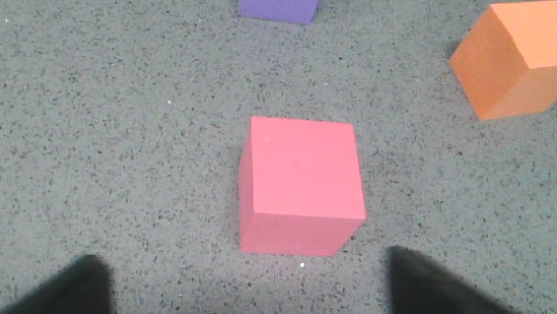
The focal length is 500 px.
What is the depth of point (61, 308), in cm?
8.6
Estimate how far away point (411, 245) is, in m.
0.32
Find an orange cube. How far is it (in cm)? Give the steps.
Position in the image: (511, 65)
Opposite edges: (508, 3), (515, 115)
Size in the image = √((515 - 508)² + (115 - 3)²) = 112 px
Actual size ≈ 8.3 cm
Depth = focal length × actual size / size in the image = 500 × 8.3 / 112 = 37.1 cm
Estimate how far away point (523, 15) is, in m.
0.36
